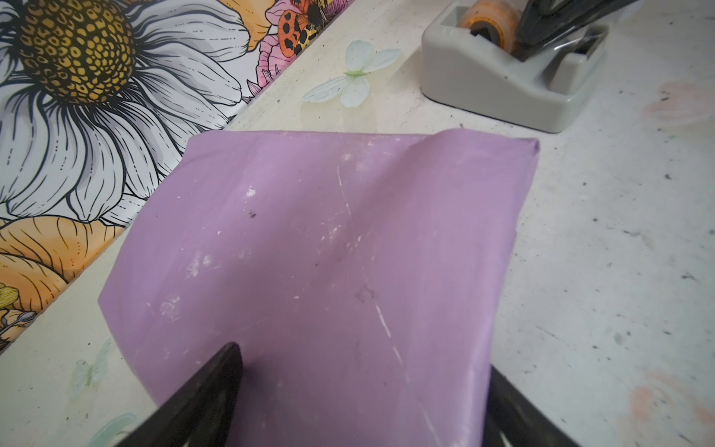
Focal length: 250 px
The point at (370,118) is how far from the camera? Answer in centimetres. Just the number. 24.5
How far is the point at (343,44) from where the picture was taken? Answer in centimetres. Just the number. 32.6
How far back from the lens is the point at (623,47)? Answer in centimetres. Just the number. 18.6
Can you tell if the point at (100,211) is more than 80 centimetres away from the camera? no
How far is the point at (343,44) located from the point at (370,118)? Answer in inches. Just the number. 5.8
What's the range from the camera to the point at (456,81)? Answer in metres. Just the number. 0.196
